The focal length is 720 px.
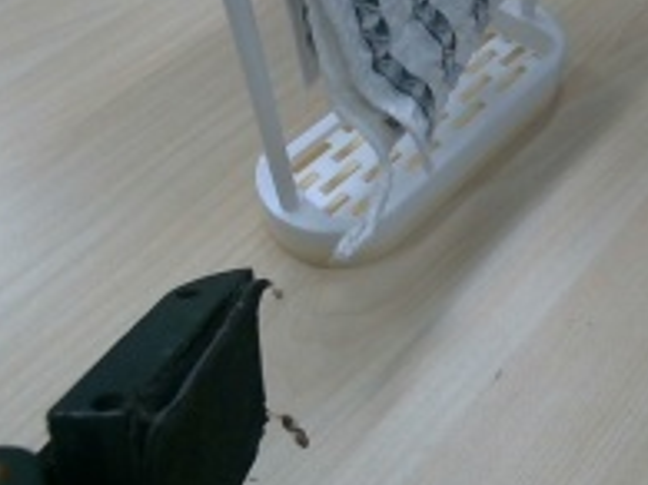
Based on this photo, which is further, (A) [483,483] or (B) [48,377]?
(B) [48,377]

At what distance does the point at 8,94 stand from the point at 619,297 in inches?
12.21

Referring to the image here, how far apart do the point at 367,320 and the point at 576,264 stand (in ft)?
0.29

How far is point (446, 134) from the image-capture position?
1.035 ft

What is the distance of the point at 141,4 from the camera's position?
1.389 feet

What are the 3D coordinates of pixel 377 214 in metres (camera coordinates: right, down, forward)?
(0.021, -0.011, 0.277)

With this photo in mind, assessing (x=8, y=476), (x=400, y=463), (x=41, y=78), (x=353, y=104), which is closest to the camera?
(x=8, y=476)

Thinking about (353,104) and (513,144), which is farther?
(513,144)

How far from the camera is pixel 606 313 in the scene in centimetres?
26.6

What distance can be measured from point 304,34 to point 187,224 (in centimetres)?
12.0

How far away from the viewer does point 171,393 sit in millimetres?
75

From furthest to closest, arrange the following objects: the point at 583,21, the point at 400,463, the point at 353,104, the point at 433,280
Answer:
1. the point at 583,21
2. the point at 433,280
3. the point at 400,463
4. the point at 353,104

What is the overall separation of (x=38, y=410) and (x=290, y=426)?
9.3 cm

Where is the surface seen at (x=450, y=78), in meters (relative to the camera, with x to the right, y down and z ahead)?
(0.047, -0.061, 0.263)

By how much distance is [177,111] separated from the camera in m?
0.37

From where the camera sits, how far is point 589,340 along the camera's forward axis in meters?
0.26

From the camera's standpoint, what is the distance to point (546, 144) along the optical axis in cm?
32.1

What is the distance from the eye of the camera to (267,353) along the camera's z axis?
279 mm

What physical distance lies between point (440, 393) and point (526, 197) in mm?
99

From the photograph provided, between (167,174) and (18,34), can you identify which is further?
(18,34)

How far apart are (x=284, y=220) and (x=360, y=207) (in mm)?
33

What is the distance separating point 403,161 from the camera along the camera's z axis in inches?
11.74

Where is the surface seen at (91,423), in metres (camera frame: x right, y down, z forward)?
(-0.021, 0.016, 0.069)
